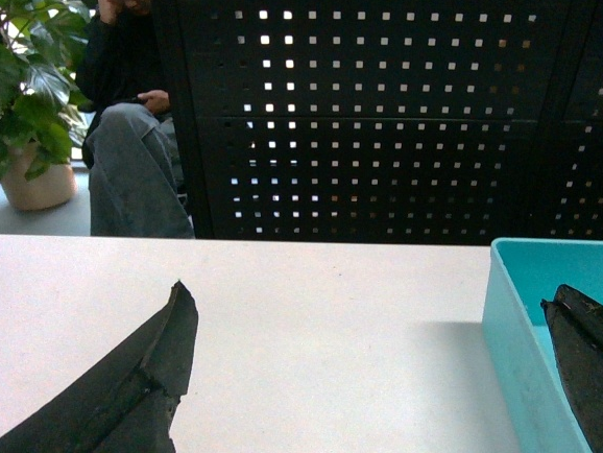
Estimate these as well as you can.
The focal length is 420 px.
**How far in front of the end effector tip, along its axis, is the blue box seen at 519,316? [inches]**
6.3

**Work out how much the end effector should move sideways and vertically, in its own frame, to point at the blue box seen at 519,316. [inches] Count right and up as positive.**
(+5.1, -6.4)

